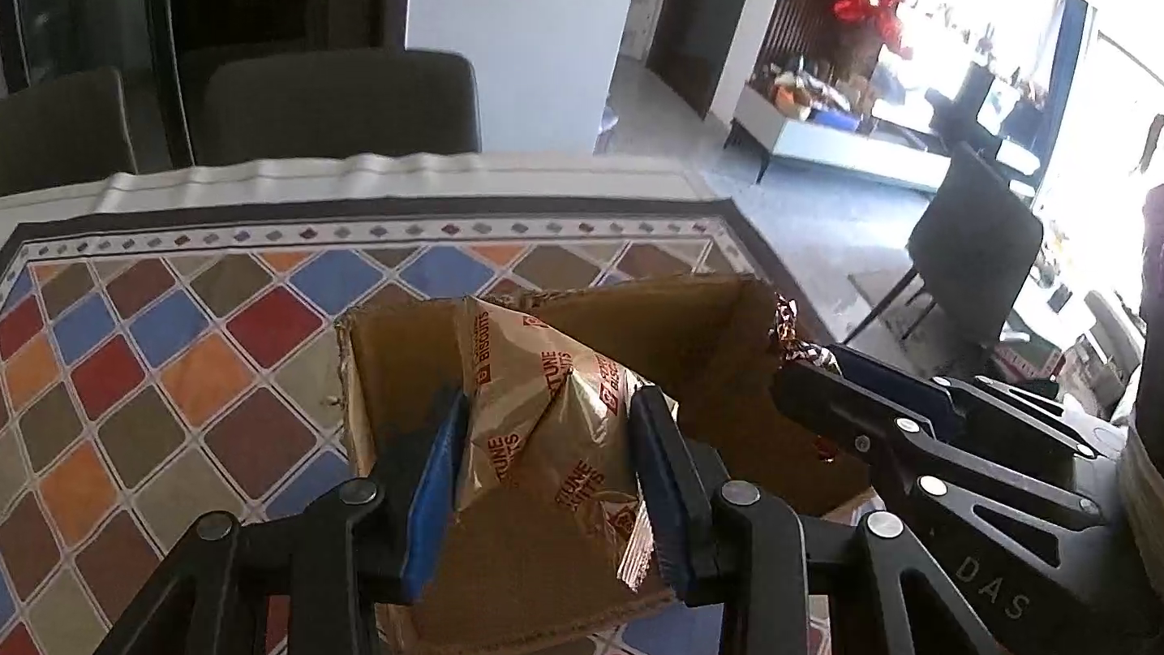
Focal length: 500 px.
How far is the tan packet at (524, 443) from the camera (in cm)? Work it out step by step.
Real size ≈ 3.5 cm
Edge pixels: (468, 444), (627, 443)
Size in pixels = √((627 - 468)² + (444 - 443)²) = 159 px
Distance from the camera = focal length · real size / size in pixels = 500 · 3.5 / 159 = 11.0 cm
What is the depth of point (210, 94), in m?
0.490
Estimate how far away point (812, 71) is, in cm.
215.2
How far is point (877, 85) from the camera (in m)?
2.275
